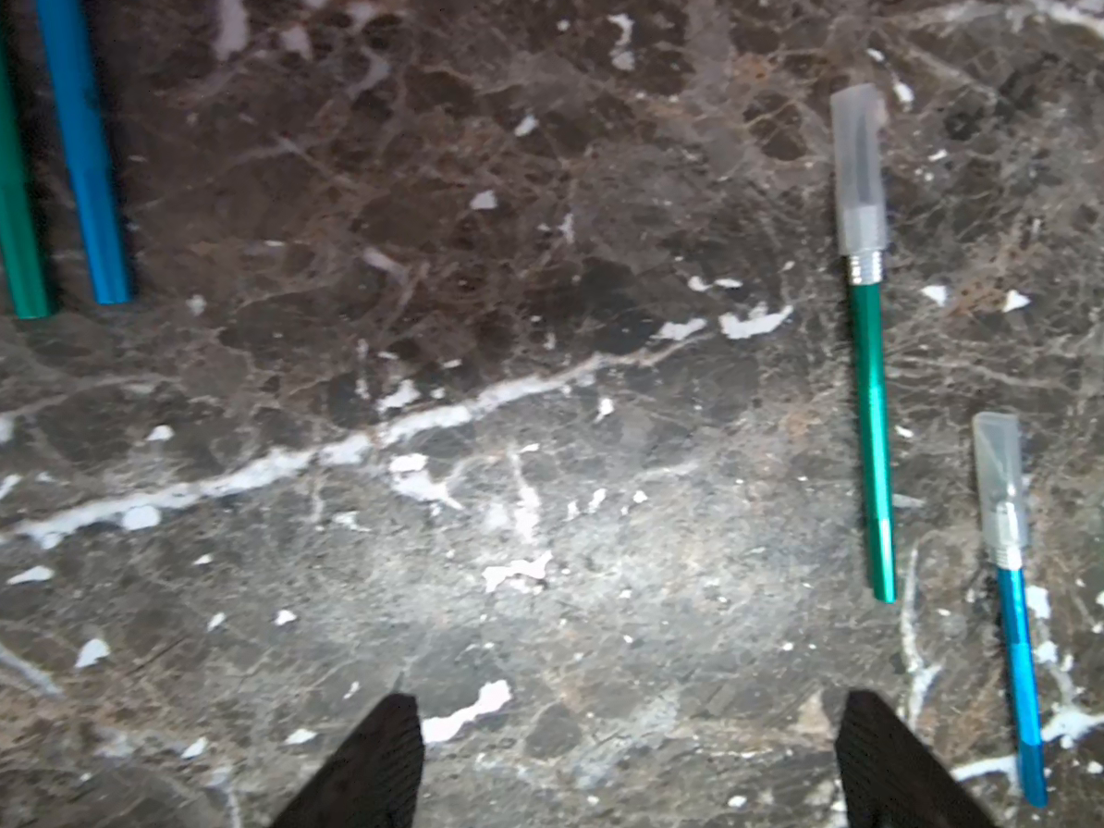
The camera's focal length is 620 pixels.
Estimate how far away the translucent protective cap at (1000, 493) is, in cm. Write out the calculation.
True span: about 4.8 cm
Edge pixels: (994, 413), (1007, 568)
Apparent span = sqrt((1007 - 994)^2 + (568 - 413)^2) = 156 px
Depth = focal length * true span / apparent span = 620 * 4.8 / 156 = 19.1 cm
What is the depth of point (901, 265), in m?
0.18
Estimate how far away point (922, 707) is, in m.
0.21
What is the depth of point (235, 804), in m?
0.17
